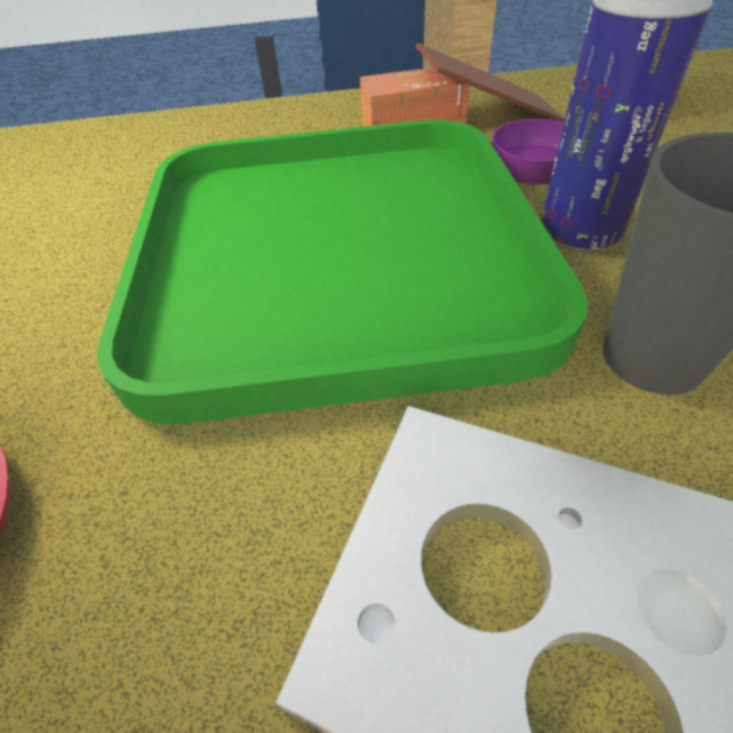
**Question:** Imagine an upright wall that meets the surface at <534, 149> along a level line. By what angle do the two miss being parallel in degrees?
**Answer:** 88 deg

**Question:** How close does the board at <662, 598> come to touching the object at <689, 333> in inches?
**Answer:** 2.2 inches

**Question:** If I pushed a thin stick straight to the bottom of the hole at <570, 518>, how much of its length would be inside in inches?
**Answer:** 0.2 inches

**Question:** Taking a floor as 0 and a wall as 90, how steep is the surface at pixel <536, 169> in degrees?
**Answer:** 84 deg

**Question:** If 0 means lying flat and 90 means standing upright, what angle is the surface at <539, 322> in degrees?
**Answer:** 0 deg

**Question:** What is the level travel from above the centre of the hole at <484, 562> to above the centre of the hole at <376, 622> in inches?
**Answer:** 1.8 inches

